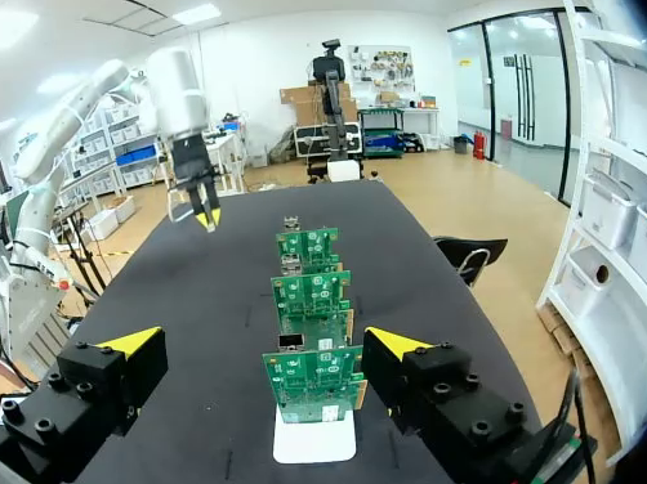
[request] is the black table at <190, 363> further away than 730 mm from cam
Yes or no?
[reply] No
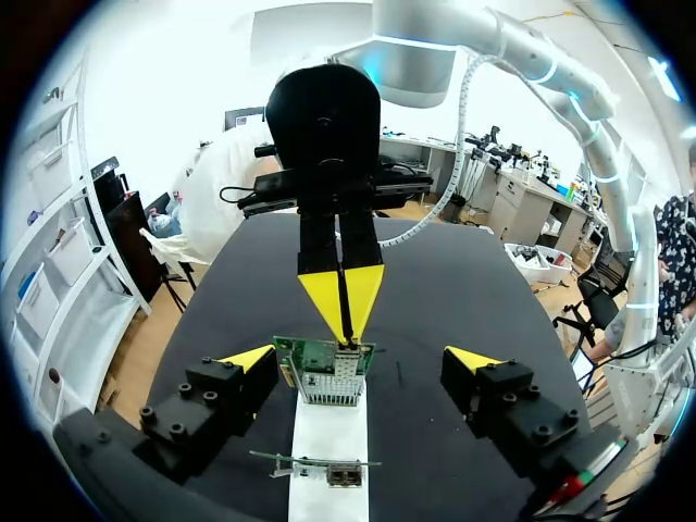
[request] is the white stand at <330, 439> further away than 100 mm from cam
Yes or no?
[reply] Yes
